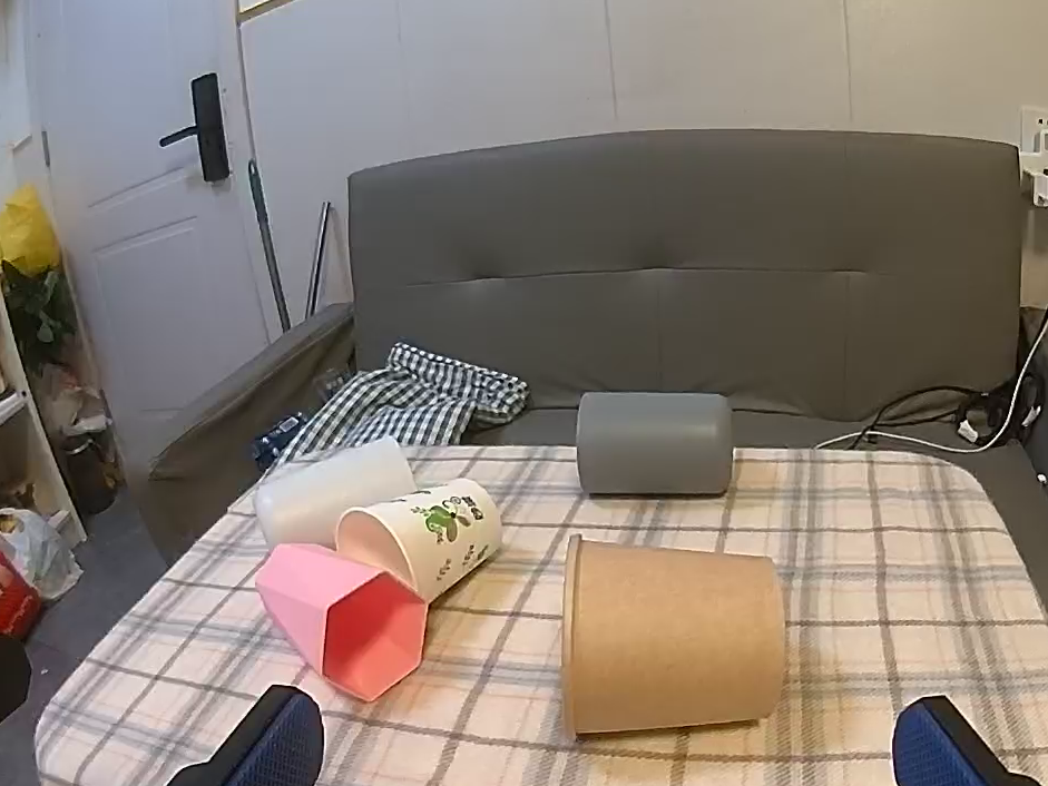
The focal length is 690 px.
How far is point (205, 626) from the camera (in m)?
0.384
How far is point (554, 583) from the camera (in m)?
0.407
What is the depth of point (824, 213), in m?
0.942
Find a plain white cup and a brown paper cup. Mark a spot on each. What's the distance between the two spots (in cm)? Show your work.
Plain white cup: at (299, 504), depth ≈ 39.5 cm
Brown paper cup: at (669, 635), depth ≈ 26.5 cm
Difference in the image plane ≈ 22.2 cm
Depth difference = 39.5 − 26.5 = 13.0 cm
Straight-line distance = √(difference in the image plane² + depth difference²) = √(22.2² + 13.0²) = 25.7 cm
